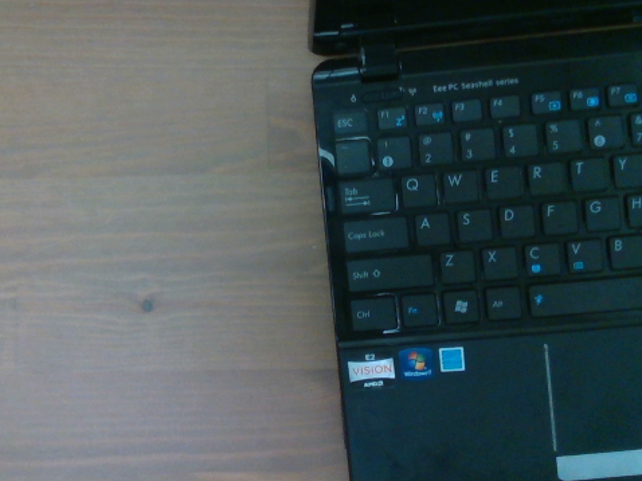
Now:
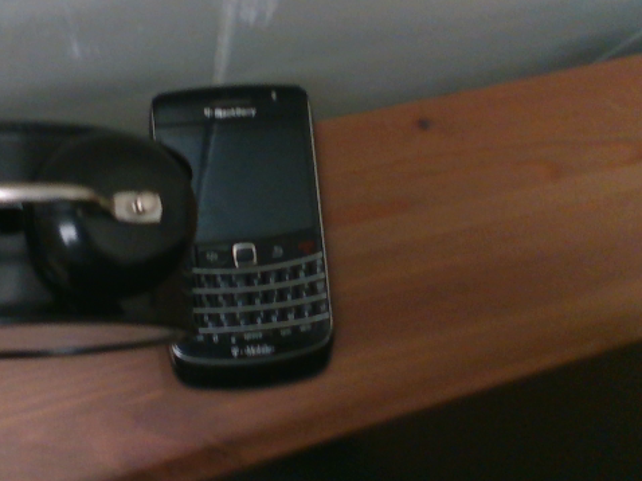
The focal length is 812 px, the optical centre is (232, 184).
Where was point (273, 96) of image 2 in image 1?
out of view
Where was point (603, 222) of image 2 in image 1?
out of view
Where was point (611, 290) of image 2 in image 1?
out of view
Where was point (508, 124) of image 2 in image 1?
out of view
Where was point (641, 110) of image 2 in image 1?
out of view
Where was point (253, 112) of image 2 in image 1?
out of view
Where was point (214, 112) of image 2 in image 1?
out of view
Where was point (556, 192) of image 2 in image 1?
out of view
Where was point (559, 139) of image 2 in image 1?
out of view
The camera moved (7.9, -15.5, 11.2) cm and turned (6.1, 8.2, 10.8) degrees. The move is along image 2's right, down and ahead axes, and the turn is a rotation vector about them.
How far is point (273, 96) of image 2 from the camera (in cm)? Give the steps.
Same point in image 1: out of view, so can't triangulate
Depth ~ 32.4 cm
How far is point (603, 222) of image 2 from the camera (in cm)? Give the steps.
Same point in image 1: out of view, so can't triangulate
Depth ~ 34.4 cm
